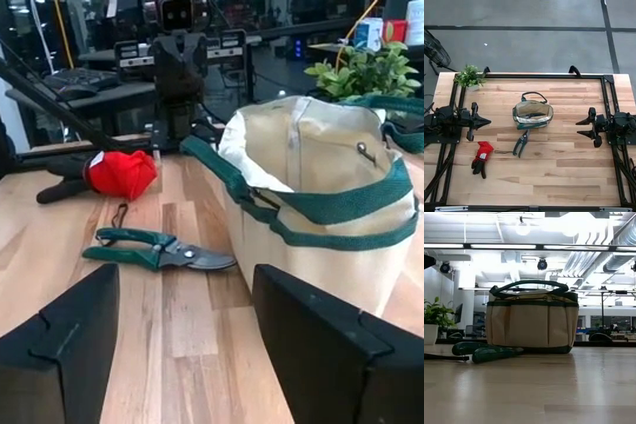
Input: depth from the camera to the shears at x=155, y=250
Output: Approx. 40.7 centimetres.
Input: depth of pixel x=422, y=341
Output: Approx. 6.9 centimetres.
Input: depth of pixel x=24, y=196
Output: Approx. 61.9 centimetres.
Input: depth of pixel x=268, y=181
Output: Approx. 25.4 centimetres.
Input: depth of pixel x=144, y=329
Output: Approx. 32.1 centimetres.
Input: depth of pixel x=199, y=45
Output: Approx. 53.8 centimetres.
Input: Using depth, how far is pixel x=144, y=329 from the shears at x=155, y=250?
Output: Approx. 10.4 centimetres.
